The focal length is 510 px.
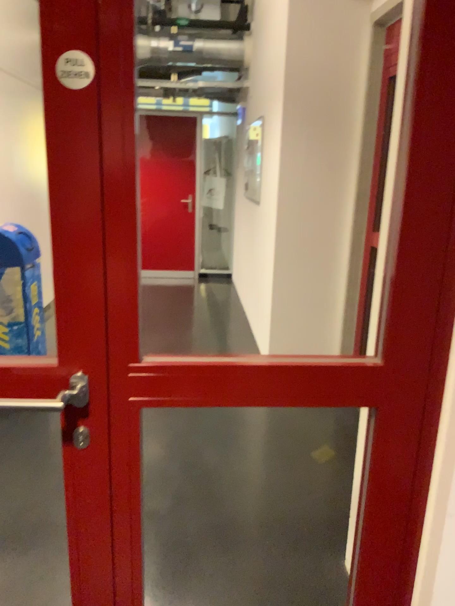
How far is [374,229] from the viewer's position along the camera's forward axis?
3414mm

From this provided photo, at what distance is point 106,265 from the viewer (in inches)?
36.4

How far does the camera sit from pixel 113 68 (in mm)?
831

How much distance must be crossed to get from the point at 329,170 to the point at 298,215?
0.37m

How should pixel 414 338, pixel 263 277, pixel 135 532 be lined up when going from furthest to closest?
pixel 263 277
pixel 135 532
pixel 414 338

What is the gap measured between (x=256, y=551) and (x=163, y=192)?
1.46m

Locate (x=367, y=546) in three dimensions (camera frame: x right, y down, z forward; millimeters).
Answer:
(305, 539, 1116)

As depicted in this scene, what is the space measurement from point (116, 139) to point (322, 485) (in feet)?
6.87

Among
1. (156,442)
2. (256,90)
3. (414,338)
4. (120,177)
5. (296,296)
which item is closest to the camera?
(120,177)

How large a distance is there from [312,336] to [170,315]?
191cm

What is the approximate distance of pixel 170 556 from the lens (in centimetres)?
198

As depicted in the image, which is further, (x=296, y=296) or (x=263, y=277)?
(x=263, y=277)

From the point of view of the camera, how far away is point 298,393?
1018 mm

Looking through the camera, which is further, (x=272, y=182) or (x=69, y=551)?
(x=272, y=182)

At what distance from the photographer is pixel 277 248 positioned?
145 inches

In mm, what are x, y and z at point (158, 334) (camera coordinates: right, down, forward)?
(-291, 136, 2127)

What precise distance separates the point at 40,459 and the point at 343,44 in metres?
3.12

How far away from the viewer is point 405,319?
38.7 inches

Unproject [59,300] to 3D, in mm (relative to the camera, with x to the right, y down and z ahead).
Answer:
(-308, -1, 927)

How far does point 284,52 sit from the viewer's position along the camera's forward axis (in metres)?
3.31

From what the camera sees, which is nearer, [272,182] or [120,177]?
[120,177]

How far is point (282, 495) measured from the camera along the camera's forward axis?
2389mm

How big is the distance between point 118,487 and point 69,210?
0.56 metres
